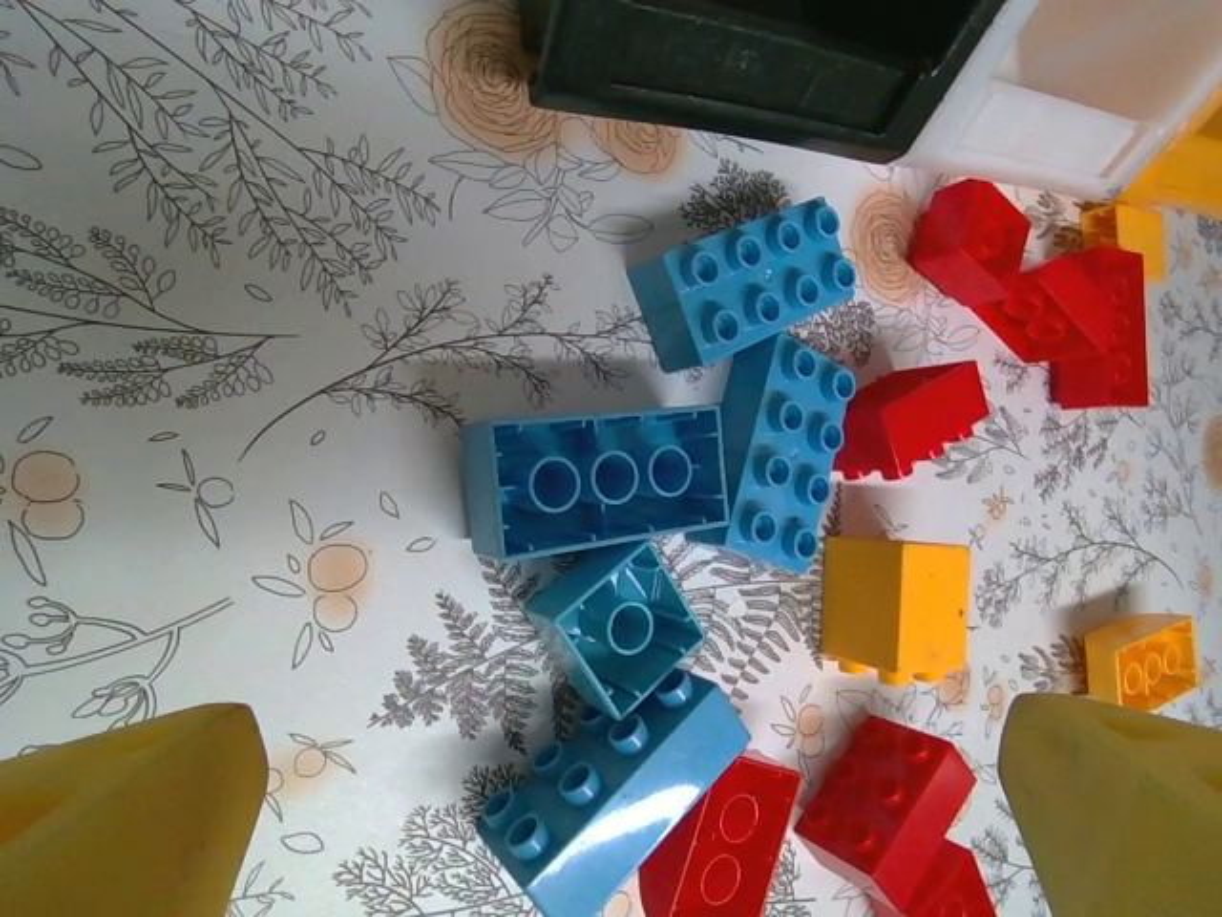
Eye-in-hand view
> To start with the leftmost of the two items in the image, which should the arm pick up, the yellow brick at pixel (892, 593) or the orange-yellow block at pixel (1127, 228)?
the yellow brick
> Quick one: tapping the yellow brick at pixel (892, 593) to move it farther from the orange-yellow block at pixel (1127, 228). left or right side, as seen in the image?
right
